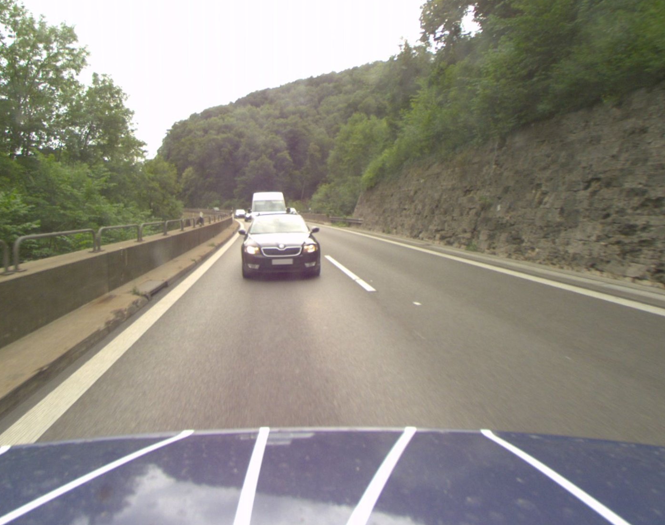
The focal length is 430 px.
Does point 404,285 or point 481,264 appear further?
point 481,264

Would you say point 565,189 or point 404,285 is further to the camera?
point 565,189

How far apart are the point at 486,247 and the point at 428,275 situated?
4.34 m

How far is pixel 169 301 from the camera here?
784 cm

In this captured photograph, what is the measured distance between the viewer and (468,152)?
56.8ft

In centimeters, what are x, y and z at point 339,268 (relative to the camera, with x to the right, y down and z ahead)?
(10, 13, 1179)

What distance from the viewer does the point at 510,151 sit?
14432 mm

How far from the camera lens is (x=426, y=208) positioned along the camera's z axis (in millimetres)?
19900

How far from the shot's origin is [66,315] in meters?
5.46

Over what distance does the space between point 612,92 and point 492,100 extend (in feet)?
16.9

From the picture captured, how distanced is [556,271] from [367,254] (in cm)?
557

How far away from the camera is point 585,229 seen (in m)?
10.3

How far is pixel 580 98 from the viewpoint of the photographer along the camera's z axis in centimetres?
1167

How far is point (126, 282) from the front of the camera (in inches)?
311

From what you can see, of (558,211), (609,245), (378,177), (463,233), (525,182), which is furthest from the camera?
(378,177)

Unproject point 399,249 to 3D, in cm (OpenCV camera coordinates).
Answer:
(226, -52, 1611)

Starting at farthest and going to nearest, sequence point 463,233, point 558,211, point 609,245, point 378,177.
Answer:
point 378,177 → point 463,233 → point 558,211 → point 609,245

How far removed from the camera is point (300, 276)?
10567 mm

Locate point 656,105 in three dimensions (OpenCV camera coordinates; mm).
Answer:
(6369, -3203, 9482)

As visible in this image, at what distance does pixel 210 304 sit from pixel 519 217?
916cm

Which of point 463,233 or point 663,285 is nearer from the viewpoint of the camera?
point 663,285

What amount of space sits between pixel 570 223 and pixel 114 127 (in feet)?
109

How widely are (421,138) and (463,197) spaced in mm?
6991
